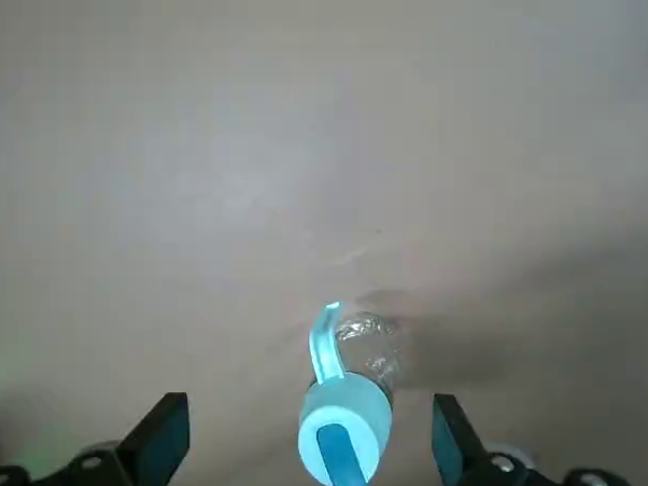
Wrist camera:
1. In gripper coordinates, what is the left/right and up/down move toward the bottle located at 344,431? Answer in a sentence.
Aligning the claw with the bottle located at 344,431 in the gripper frame takes 13 mm to the right and 70 mm down.
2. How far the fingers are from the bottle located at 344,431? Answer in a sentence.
The Euclidean distance from the gripper fingertips to the bottle located at 344,431 is 126 mm.
